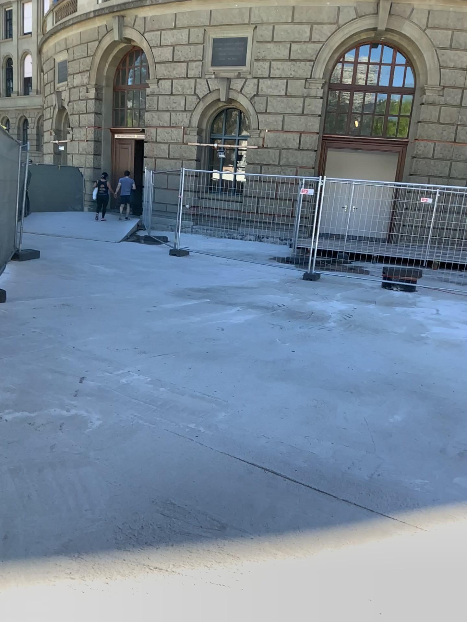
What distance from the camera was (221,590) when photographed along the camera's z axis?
1852 mm

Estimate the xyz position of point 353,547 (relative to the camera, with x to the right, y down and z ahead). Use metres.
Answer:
(0.49, 0.98, 2.16)

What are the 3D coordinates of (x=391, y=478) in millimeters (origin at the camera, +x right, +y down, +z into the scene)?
(823, 889, 2732)

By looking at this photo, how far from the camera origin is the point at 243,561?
2.01 m

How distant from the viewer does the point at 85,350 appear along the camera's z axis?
4.37 meters

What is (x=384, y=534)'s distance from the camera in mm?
2264

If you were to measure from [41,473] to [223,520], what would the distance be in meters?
0.90

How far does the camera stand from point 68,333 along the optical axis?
477 centimetres

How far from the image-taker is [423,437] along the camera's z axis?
3.29 meters

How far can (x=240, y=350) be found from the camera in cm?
478

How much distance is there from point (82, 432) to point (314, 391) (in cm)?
177

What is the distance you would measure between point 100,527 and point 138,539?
0.18 metres

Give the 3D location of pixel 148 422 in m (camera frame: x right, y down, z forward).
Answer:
(-0.51, 0.68, 3.11)

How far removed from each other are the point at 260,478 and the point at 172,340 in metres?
2.47

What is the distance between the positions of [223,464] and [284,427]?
0.64 metres

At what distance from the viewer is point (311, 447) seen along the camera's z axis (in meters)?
3.00

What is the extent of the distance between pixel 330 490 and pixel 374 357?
8.48 feet

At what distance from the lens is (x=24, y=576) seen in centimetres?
182
